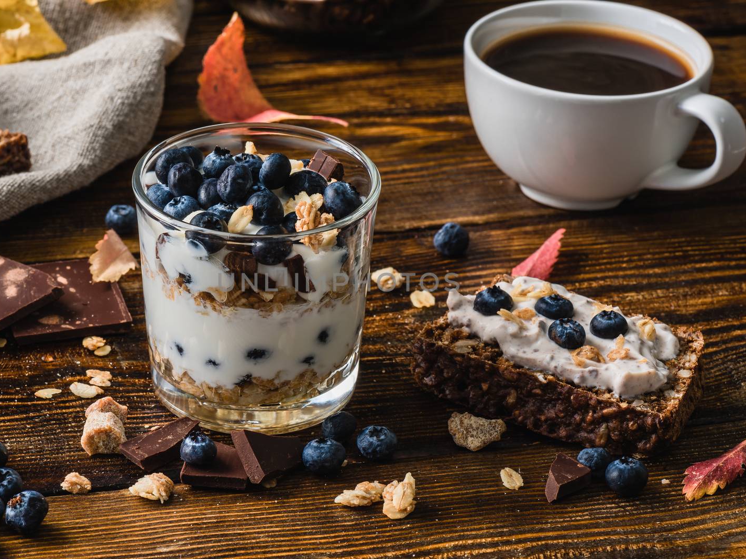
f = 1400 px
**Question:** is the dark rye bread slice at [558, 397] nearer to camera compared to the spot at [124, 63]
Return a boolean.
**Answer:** true

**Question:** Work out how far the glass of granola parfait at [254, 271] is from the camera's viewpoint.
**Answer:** 45.1 cm

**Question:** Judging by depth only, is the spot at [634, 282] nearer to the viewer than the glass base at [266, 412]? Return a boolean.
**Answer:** false

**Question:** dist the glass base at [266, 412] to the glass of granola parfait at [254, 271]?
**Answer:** 6.0 cm

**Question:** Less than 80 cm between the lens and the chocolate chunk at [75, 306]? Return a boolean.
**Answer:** true

